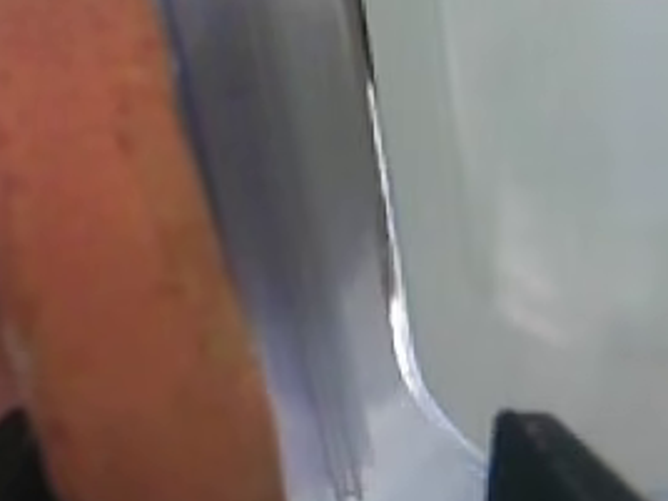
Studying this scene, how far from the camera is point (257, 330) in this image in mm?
195

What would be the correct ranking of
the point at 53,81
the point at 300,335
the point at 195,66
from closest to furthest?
the point at 53,81 < the point at 195,66 < the point at 300,335

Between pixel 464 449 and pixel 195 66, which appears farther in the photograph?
pixel 464 449

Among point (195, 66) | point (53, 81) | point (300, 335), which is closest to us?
point (53, 81)

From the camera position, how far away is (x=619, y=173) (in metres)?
0.18

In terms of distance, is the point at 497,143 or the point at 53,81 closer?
the point at 53,81

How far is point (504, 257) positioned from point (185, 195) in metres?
0.10

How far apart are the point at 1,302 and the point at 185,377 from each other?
0.050 ft

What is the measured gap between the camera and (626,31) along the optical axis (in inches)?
6.59

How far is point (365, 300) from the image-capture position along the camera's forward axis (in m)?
0.19

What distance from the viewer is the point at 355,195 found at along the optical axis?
18.3 cm

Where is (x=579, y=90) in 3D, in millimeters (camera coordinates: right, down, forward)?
(34, -22, 172)

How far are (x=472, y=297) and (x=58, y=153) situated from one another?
0.342 feet

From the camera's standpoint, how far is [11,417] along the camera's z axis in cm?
11.4

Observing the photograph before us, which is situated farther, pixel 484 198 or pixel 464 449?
pixel 464 449

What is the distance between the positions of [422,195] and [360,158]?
0.42 inches

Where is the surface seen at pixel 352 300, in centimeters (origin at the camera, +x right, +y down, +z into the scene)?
(0.3, 0.8, 19.1)

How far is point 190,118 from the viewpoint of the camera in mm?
178

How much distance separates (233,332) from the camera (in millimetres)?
94

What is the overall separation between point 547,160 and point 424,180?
0.02m

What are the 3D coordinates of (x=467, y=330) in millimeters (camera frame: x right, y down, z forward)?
(20, 12, 189)

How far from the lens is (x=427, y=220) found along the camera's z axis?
0.593 feet
